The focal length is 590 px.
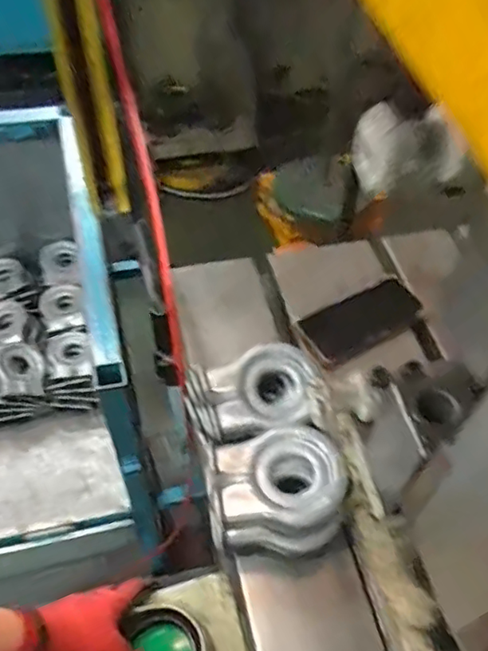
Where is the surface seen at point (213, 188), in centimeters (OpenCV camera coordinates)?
(-11.9, -52.6, 237.2)

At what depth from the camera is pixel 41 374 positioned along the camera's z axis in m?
1.066

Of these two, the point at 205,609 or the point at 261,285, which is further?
the point at 261,285

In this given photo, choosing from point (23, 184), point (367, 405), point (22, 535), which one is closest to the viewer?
point (367, 405)

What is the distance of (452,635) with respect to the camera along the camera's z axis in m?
0.458

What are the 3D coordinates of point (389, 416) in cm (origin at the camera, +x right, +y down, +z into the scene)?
(12.0, 7.5, 47.7)

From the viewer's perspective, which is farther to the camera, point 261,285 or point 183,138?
point 183,138

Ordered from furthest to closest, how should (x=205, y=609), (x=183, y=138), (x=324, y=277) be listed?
(x=183, y=138) → (x=324, y=277) → (x=205, y=609)

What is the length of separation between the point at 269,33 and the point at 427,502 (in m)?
1.734

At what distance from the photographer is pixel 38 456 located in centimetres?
104.4

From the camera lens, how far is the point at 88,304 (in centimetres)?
108.8

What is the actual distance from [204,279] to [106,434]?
0.444 meters

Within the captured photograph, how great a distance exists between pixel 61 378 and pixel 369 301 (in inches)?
23.74

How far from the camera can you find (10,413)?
3.456 feet

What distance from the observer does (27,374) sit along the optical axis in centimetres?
106.5

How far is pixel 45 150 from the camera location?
1090mm

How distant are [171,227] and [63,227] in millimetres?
1228

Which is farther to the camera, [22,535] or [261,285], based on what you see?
[22,535]

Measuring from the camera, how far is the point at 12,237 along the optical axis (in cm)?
126.5

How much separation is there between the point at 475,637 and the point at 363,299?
0.404 meters

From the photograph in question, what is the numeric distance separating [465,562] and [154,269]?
1.873 ft

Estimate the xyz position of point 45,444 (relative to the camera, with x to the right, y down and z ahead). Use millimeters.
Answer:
(-362, 218, 1052)

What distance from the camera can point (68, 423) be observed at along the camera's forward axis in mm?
1070
